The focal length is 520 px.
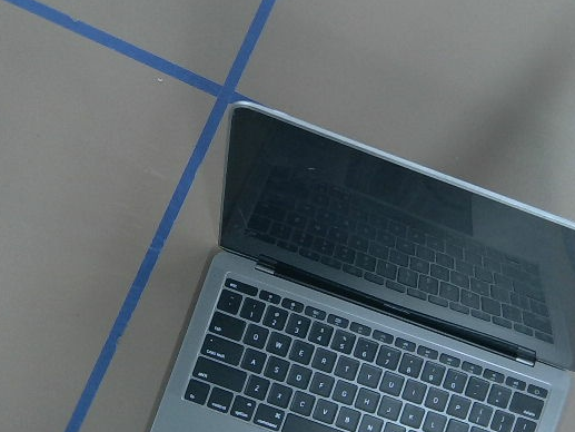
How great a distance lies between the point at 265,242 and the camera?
1.208ft

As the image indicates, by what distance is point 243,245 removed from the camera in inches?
15.26

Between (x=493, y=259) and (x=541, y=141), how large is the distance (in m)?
0.192

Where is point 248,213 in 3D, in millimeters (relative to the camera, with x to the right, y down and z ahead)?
(-24, -2, 325)

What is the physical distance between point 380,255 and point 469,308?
9.2 centimetres

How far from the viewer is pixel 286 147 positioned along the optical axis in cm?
23.6

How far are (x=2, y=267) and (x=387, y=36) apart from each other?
14.15 inches

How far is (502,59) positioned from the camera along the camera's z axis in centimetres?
42.0

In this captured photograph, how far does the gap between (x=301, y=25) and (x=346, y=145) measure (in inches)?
9.20

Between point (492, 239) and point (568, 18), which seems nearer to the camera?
point (492, 239)

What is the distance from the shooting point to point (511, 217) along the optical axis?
9.06 inches

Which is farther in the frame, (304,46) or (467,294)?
(304,46)

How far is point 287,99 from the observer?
0.417 metres

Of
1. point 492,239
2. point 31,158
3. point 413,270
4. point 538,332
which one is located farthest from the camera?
point 31,158

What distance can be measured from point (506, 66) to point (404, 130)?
0.328 feet

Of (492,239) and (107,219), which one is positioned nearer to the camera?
(492,239)

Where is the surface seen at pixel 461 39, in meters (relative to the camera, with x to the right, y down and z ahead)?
(0.142, -0.144, 0.419)

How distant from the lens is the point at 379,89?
418 mm

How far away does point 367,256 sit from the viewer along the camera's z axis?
1.093ft

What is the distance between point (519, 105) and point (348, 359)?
0.249 metres

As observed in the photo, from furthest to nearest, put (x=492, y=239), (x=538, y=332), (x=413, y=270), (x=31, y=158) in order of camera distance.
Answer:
(x=31, y=158)
(x=538, y=332)
(x=413, y=270)
(x=492, y=239)

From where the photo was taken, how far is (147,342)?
1.360 ft

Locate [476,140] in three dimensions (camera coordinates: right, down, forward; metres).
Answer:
(0.155, -0.061, 0.420)
